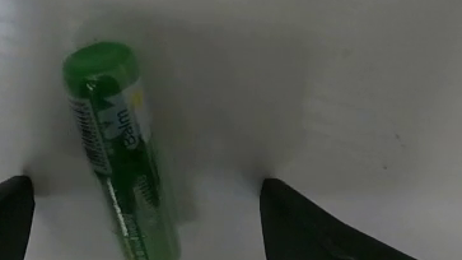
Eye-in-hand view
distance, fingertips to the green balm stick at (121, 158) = 0.030 m
